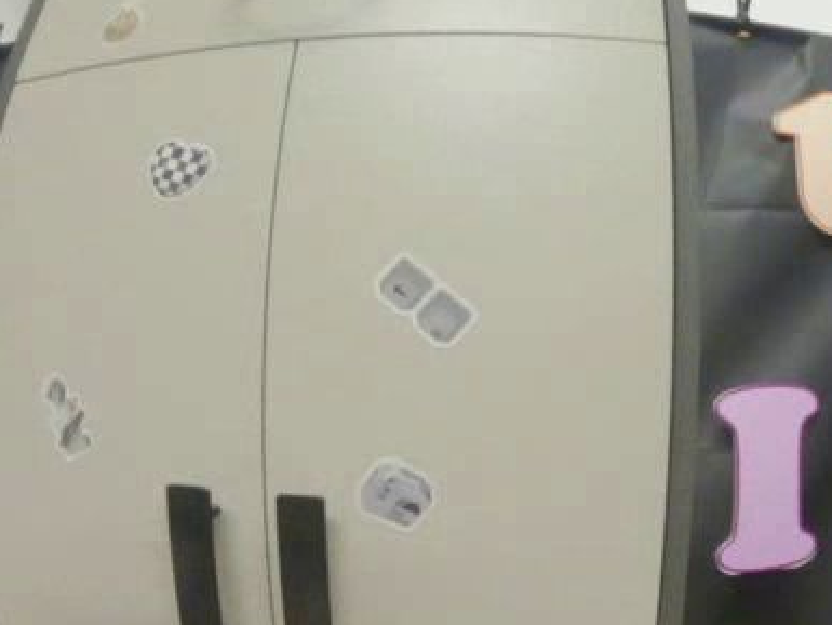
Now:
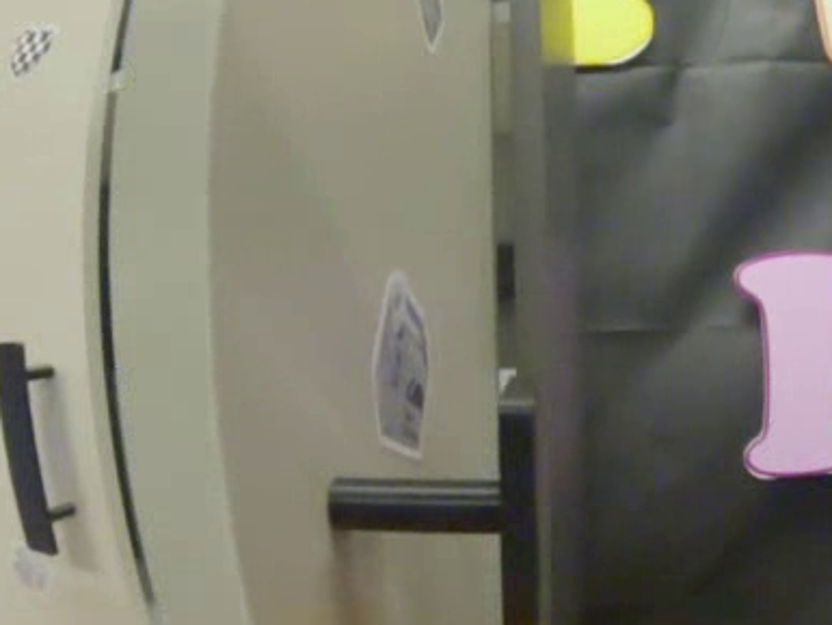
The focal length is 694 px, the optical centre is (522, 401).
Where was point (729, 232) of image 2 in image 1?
[708, 367]
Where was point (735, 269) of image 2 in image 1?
[714, 400]
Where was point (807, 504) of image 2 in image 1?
[760, 594]
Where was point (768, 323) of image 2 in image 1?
[739, 446]
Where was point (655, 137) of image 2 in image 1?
hidden
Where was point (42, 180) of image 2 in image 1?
[207, 320]
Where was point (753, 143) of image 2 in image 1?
[732, 284]
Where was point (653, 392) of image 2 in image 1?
hidden
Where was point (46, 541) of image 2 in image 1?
out of view
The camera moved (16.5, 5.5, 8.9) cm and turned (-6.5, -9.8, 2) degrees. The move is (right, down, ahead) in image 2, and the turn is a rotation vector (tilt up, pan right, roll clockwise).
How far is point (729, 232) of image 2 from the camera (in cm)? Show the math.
Same point in image 1: (708, 367)
Lens distortion: too large to triangulate
Estimated depth: about 80.2 cm
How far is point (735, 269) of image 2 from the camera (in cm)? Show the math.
Same point in image 1: (714, 400)
Lens distortion: too large to triangulate
Estimated depth: about 80.7 cm
